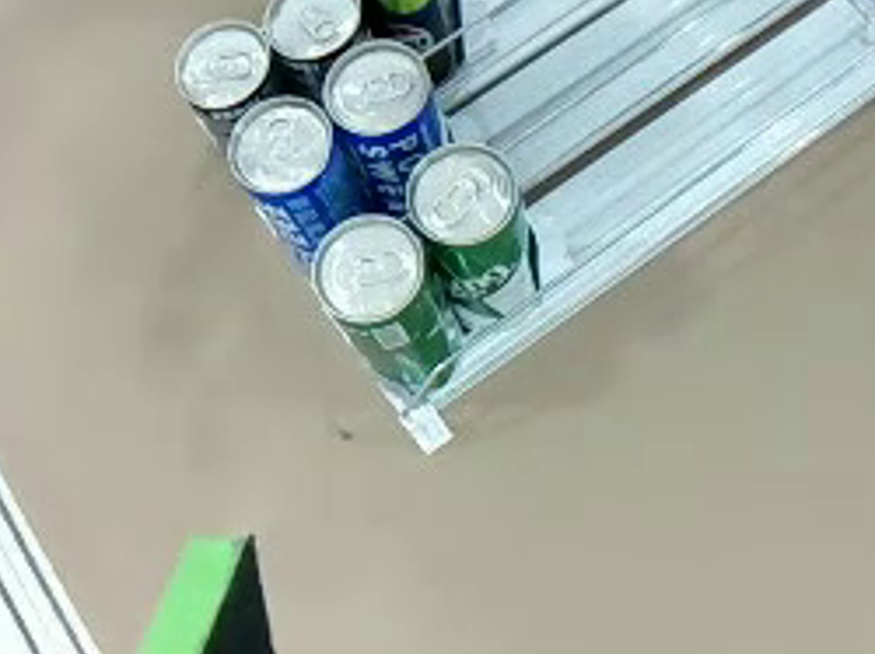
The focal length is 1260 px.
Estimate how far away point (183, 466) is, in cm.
67.4
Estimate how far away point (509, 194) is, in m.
0.57
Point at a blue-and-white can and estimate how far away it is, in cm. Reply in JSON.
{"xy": [379, 96], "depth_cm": 59.5}
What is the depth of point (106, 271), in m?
0.72
